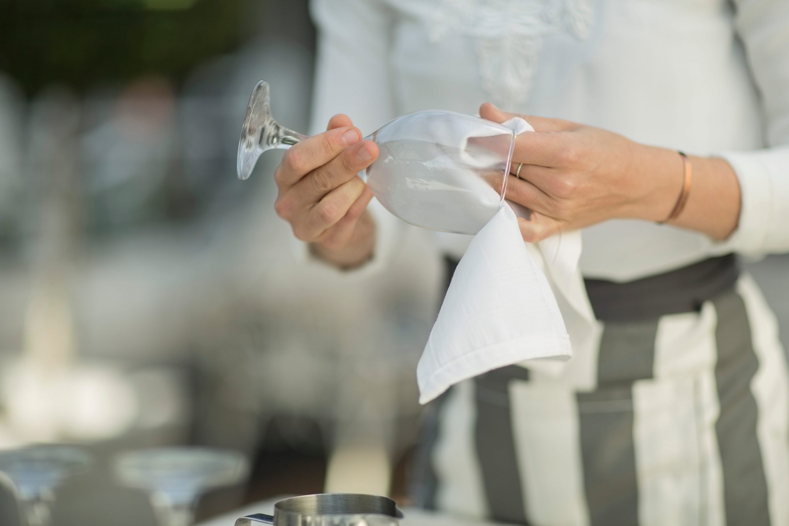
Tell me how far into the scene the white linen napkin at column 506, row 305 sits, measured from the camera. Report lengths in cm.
Roughly 78.1 centimetres.
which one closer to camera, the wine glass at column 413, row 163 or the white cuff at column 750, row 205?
The wine glass.
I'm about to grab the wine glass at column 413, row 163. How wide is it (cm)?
Roughly 8.0 centimetres.
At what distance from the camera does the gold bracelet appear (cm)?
Roughly 94.6 centimetres.
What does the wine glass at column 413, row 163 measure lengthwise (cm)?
Roughly 19.4 centimetres.
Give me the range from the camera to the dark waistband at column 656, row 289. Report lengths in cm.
Roughly 112.3 centimetres.
